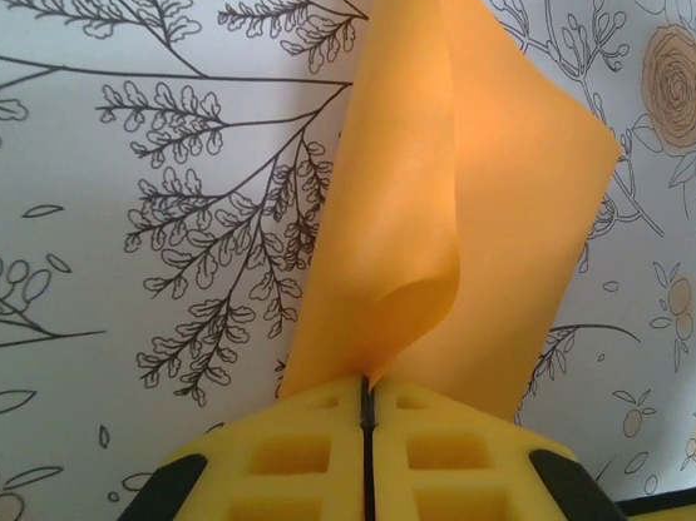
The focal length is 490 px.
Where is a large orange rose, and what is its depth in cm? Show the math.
Position in the image: (677, 82)
Endpoints: (677, 25), (677, 152)
Apparent size = 152 − 25 = 127 px
Physical size ≈ 3.9 cm
Distance from the camera = focal length × physical size ÷ apparent size = 490 × 3.9 ÷ 127 = 15.0 cm
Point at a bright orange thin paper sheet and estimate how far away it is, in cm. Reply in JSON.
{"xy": [472, 170], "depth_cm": 10.9}
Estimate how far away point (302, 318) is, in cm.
8.8
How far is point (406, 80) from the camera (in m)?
0.092
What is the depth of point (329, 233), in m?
0.088
